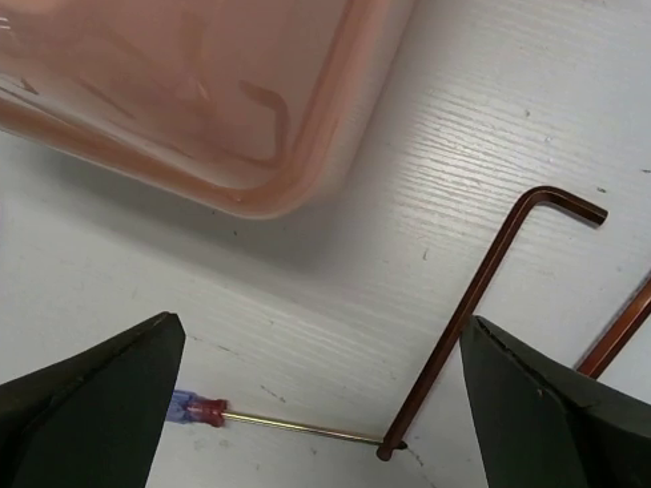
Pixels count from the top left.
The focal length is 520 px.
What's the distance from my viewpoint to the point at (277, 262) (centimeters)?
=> 28.0
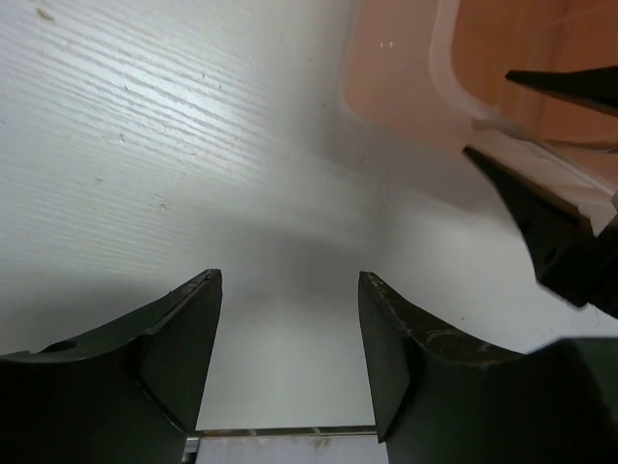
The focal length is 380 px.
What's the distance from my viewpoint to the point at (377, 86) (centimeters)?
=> 27.3
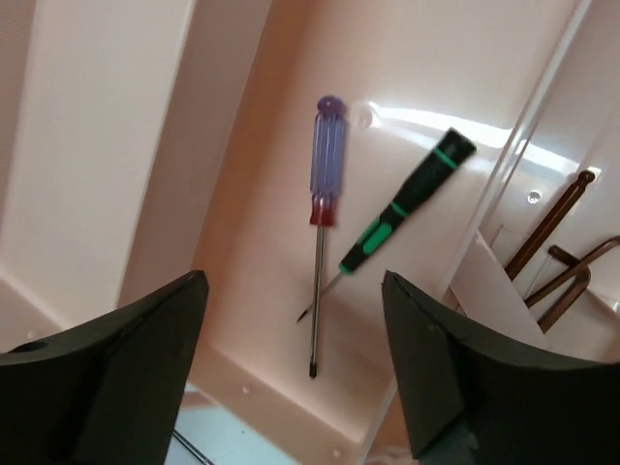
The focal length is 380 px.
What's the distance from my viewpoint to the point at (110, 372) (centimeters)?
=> 7.9
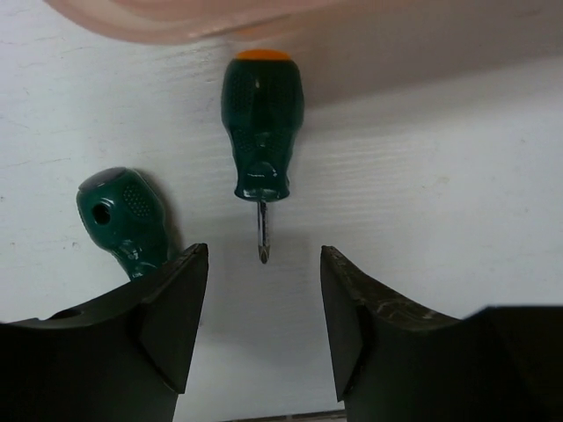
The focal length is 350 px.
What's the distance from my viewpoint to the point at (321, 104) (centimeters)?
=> 15.8
